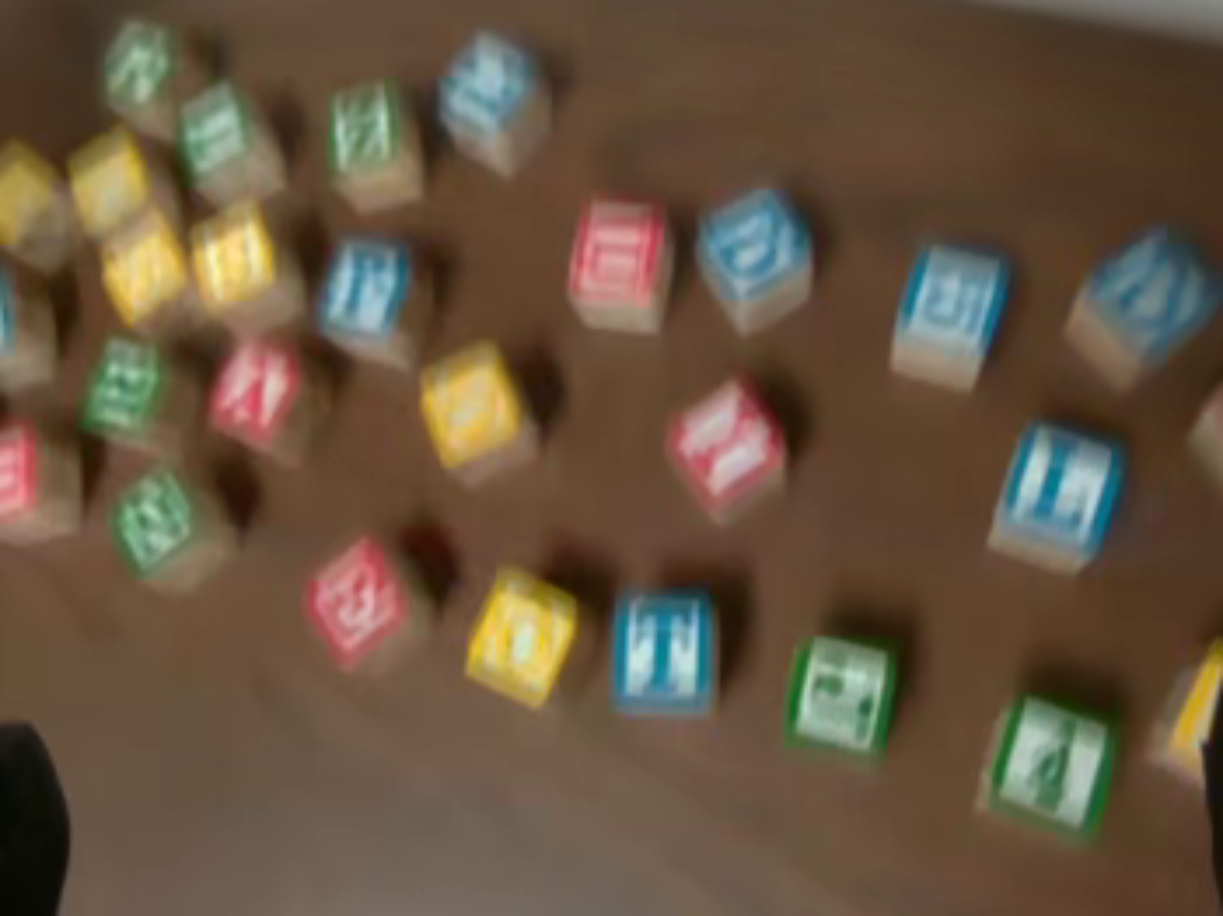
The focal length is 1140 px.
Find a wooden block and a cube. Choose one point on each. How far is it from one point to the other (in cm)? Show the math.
Wooden block: at (728, 442), depth ~ 37.7 cm
Cube: at (1064, 487), depth ~ 35.0 cm
Gap across the image ~ 10.1 cm
Depth gap = 37.7 - 35.0 = 2.7 cm
Distance = sqrt(gap across the image**2 + depth gap**2) = sqrt(10.1**2 + 2.7**2) = 10.5 cm
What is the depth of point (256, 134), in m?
0.47
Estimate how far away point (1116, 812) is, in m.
0.34
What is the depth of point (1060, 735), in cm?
32.8
